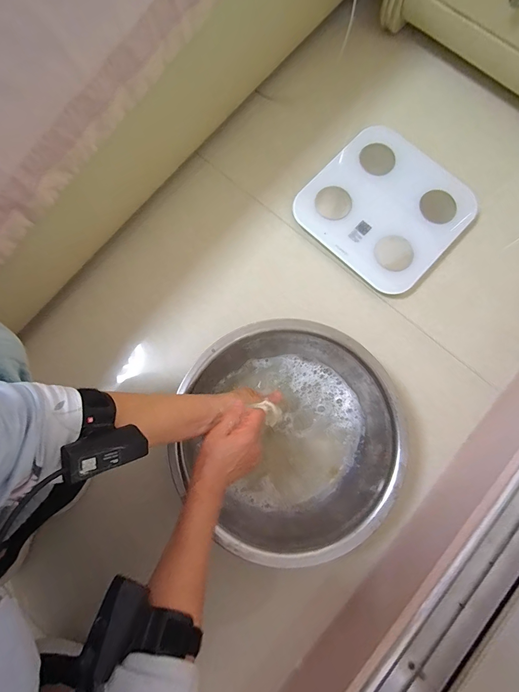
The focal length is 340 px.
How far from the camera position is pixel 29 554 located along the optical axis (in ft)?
1.916

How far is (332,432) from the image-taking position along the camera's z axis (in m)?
0.581

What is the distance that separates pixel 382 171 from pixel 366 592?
73.7 cm

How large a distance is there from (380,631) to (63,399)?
1.604ft

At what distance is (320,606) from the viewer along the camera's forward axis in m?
0.608

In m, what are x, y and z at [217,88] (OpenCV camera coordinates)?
(-0.073, -0.451, 0.598)

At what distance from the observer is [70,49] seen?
367 millimetres

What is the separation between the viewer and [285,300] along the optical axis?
0.653 m

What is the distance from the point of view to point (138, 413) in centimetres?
37.6

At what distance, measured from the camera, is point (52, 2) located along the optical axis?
334 mm

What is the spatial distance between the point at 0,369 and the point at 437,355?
62.5 centimetres

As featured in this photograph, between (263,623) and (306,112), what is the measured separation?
1.091 meters

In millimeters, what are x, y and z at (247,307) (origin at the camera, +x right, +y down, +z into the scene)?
(-24, -75, 659)

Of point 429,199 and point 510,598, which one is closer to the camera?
point 510,598

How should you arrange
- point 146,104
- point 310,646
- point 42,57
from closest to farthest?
point 42,57 → point 146,104 → point 310,646

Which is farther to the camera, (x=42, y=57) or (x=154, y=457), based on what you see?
(x=154, y=457)

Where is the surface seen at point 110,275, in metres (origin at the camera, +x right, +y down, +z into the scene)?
(-0.283, -0.134, 0.651)

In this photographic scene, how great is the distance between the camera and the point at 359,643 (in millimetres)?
464

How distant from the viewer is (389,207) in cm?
64.5

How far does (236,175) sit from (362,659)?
82.1 centimetres

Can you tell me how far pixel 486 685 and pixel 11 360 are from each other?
1.901 ft

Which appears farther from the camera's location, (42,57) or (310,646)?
(310,646)

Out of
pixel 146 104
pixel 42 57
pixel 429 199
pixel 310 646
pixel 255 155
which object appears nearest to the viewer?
pixel 42 57
